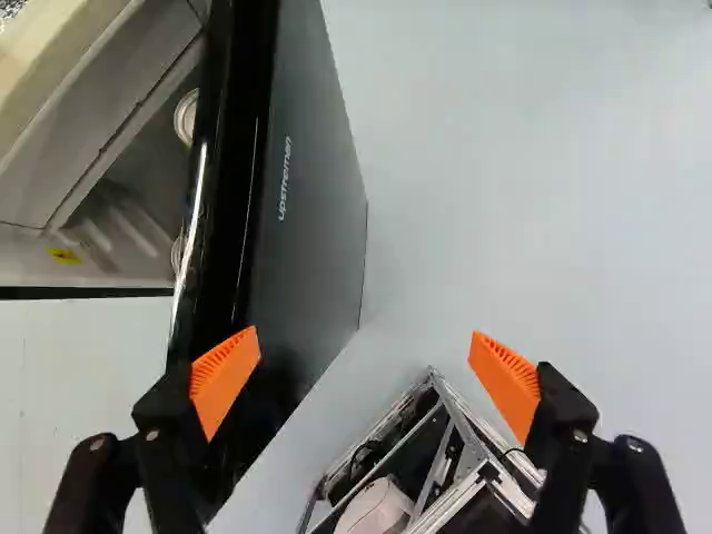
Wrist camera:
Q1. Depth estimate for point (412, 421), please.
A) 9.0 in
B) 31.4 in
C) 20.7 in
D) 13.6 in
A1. B) 31.4 in

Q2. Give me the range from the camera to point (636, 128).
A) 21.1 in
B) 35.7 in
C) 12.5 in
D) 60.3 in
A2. B) 35.7 in

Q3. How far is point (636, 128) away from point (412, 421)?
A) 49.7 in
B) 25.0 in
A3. A) 49.7 in

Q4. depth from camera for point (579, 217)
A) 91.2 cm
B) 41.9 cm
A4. A) 91.2 cm

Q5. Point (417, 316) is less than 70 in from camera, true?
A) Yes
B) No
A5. A) Yes

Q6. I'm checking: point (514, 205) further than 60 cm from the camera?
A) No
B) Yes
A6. B) Yes

